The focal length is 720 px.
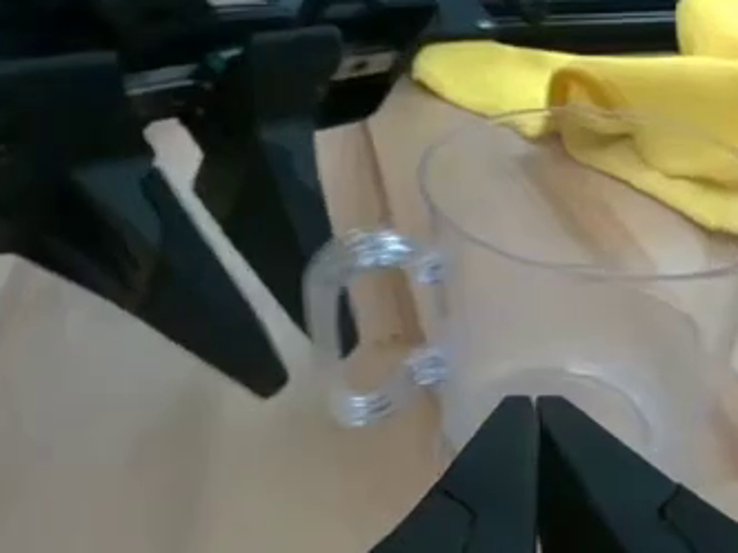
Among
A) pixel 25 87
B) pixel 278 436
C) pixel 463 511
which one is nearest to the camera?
pixel 463 511

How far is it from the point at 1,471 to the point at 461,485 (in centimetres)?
16.2

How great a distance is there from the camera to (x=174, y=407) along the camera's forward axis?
21.2 cm

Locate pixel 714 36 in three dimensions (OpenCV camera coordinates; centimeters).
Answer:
(17.2, -12.0, 34.2)

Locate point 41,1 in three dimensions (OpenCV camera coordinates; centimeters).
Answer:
(-6.7, -5.7, 16.4)

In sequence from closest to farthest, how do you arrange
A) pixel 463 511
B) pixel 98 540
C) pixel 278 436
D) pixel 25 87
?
pixel 463 511 → pixel 25 87 → pixel 98 540 → pixel 278 436

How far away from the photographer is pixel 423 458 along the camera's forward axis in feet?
0.62

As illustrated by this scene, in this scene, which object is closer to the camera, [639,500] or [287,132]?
[639,500]

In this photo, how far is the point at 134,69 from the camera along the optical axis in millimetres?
175

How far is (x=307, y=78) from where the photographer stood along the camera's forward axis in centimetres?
18.3

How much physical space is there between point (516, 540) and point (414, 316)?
17.7 centimetres

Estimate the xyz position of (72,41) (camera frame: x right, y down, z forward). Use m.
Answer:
(-0.061, -0.049, 0.164)

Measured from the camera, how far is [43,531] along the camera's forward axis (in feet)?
0.59

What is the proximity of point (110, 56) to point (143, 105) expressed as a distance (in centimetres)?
2.5

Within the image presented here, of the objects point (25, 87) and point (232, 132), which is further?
point (232, 132)

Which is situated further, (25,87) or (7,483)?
(7,483)

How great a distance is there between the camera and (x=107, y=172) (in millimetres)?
160

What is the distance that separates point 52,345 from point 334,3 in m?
0.13

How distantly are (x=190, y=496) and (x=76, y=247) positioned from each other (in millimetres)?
67

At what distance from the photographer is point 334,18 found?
19.8 centimetres

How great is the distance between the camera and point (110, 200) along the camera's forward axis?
15.7 centimetres

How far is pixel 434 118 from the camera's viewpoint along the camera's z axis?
0.37 meters
